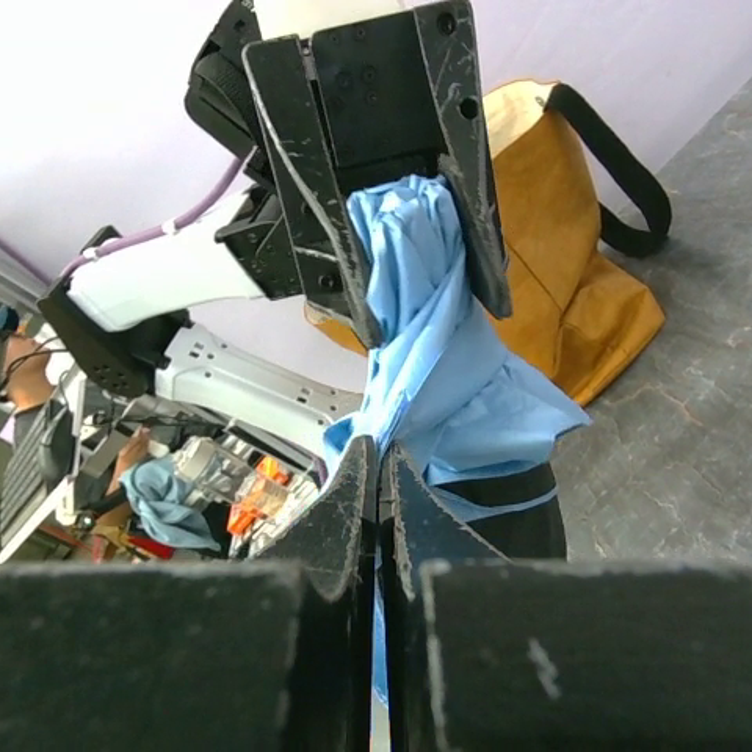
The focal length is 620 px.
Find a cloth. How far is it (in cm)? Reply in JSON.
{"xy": [157, 494], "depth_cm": 140.1}
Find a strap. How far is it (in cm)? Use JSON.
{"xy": [633, 179], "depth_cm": 53.9}
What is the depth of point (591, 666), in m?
0.033
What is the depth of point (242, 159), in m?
0.348
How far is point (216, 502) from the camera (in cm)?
144.6
